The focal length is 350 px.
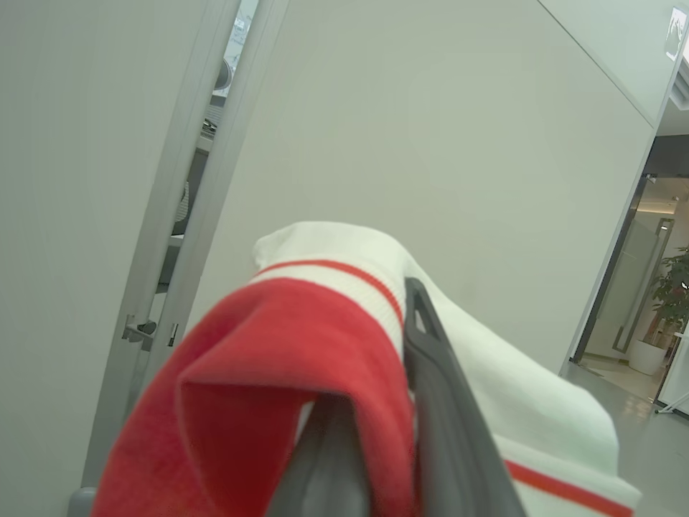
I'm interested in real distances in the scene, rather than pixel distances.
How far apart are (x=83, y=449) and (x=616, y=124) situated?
1212mm

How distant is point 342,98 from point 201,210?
0.266 metres

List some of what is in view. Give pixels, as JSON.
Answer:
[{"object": "jersey", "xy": [297, 344]}]

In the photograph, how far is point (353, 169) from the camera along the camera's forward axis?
0.570 metres

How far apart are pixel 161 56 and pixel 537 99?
0.655m

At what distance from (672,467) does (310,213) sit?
2624mm

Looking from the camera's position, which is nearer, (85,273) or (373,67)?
(85,273)

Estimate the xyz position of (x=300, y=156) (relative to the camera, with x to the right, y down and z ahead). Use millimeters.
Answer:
(-65, -153, 538)

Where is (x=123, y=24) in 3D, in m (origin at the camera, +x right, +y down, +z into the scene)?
(-0.258, -0.275, 0.426)

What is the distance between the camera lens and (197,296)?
53.3 cm

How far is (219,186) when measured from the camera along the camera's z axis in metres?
0.513

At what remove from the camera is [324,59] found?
51.4 cm

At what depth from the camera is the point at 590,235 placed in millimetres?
826

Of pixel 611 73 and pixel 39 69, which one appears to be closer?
pixel 39 69

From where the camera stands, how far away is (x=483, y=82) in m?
0.615

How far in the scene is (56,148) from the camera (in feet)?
1.419

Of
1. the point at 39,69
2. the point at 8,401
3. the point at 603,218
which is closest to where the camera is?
the point at 39,69

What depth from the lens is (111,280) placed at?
487 mm
